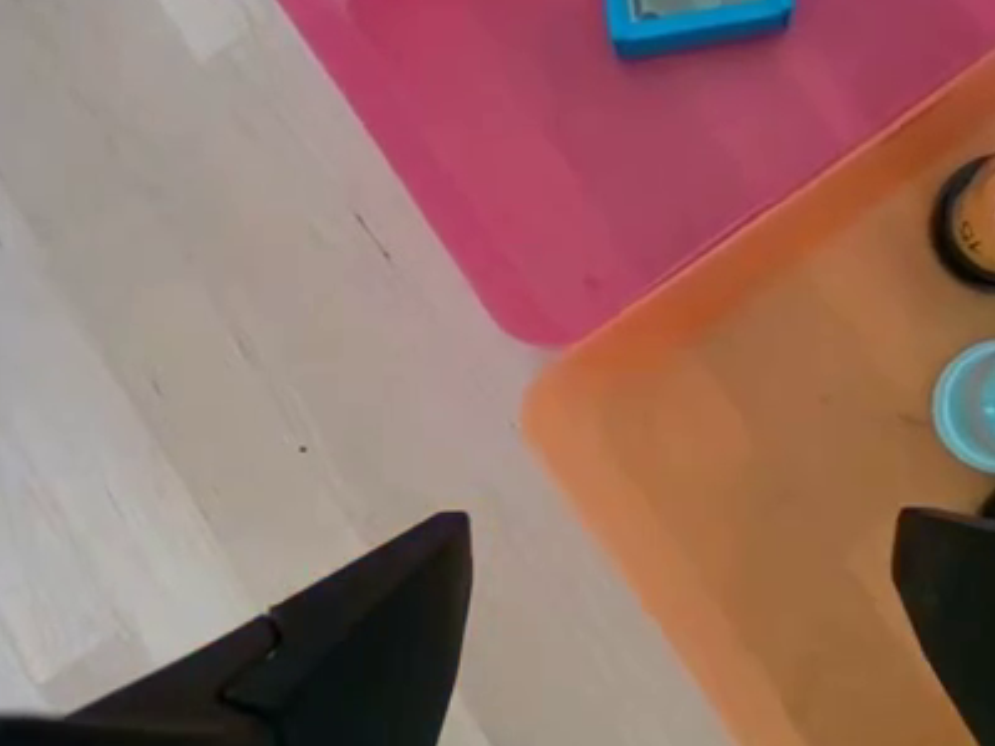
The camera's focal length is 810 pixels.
How far forward is the orange tray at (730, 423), measured from the fingertips along where the gripper points (cm)? Reply in plain English.
16.8 centimeters along the approach axis.
Align with the orange tray: left or right? Reply in plain English.
I'm going with right.
Along the gripper frame's vertical axis, how far is the blue clock block from where the gripper points (cm)? Reply in plain English.
8.9 centimeters up in the wrist view.
Along the gripper's forward direction, how far do the fingertips have left to the blue clock block (cm)? Reply in plain English.
Something like 21.0 centimeters.
